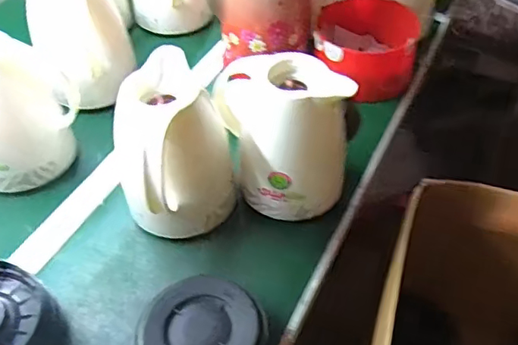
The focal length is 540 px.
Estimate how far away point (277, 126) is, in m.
0.632
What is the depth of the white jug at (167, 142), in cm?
66.0
